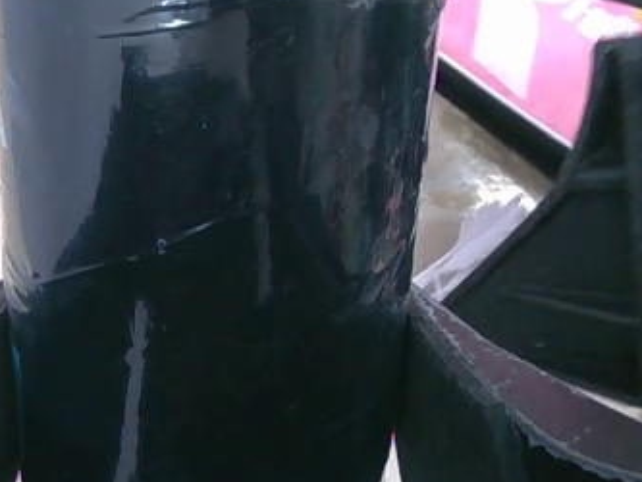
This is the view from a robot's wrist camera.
### Work out how far the long black tube at pixel (226, 184) is from the camera's viewpoint.
That's 0.088 meters.

### How far is point (211, 162) from me, looking through this camera?
That's 0.087 meters.

### How far is point (575, 446) located from the long black tube at pixel (226, 184)?
Looks like 0.046 meters.

### I'd like the distance from the camera to point (178, 145).
It's about 0.086 meters away.

### Range to point (575, 446)?
Roughly 0.076 meters from the viewpoint.

### So how far away from us is point (355, 297) in this picture?
Estimated at 0.104 meters.

### Is point (27, 222) in excess of 0.2 meters from the lens? Yes or no?
No

